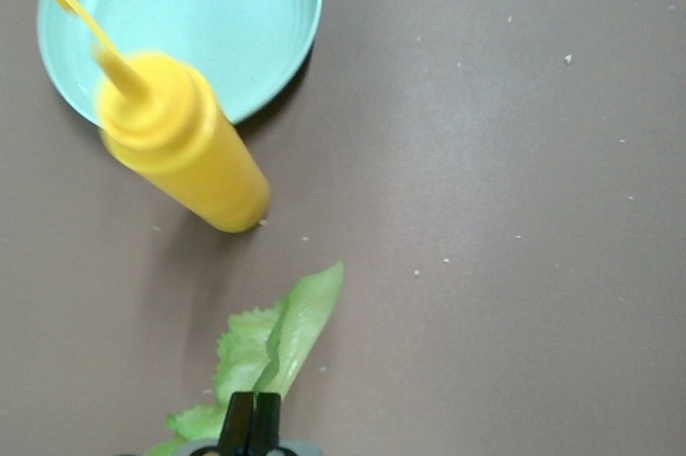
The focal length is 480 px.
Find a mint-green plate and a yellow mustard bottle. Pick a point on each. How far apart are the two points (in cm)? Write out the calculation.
Mint-green plate: pixel (212, 21), depth ~ 33.7 cm
Yellow mustard bottle: pixel (182, 147), depth ~ 18.8 cm
Offset across the image ~ 12.0 cm
Depth offset = 33.7 - 18.8 = 14.9 cm
Total distance = sqrt(offset across the image**2 + depth offset**2) = sqrt(12.0**2 + 14.9**2) = 19.1 cm
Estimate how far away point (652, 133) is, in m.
0.29
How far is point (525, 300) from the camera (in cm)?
28.7
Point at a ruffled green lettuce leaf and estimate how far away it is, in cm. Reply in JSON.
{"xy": [287, 339], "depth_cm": 17.4}
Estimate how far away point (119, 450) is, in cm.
29.8
